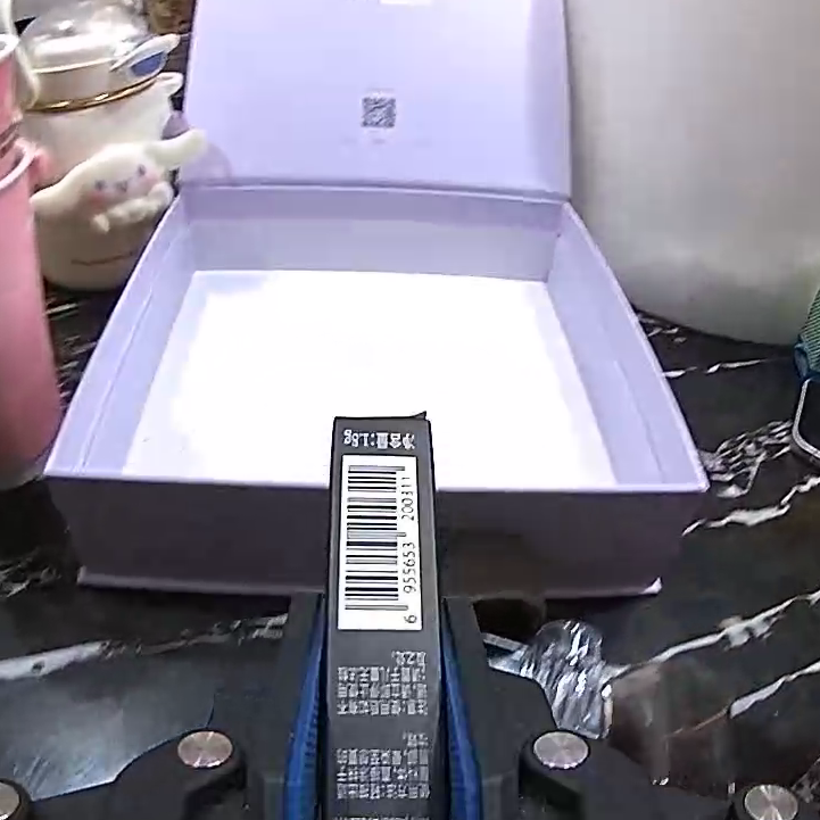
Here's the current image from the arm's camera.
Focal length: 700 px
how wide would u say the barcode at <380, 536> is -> About 0.013m
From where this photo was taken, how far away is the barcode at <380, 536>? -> About 0.113m
